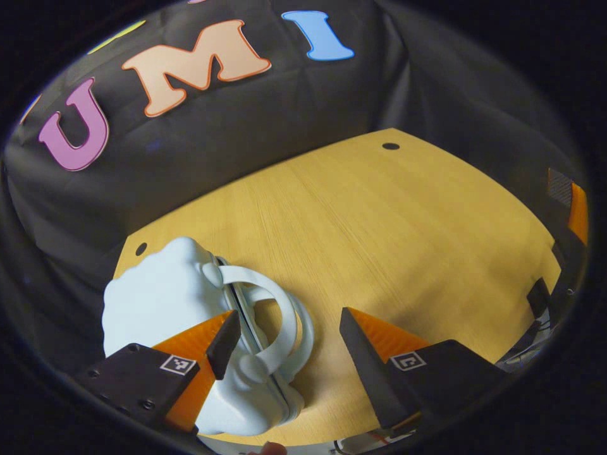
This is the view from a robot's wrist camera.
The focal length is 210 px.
I'd like the distance from the camera to pixel [311, 207].
16.8 in.
Is the wooden table at [388, 221] in excess of 7 in from the lens?
Yes.
Measured from the camera, is pixel [220, 194] farther than pixel [257, 125]?
Yes.
pixel [373, 364] or pixel [264, 195] nearer to camera
Pixel [373, 364].
Say how far pixel [373, 364] is from the wooden table at [388, 221].
12.5 in.
which of pixel [425, 185] and pixel [183, 196] does the camera see from farther away
Pixel [183, 196].
I'd like to know the distance between pixel [264, 195] and pixel [311, 207].
5.5 in.
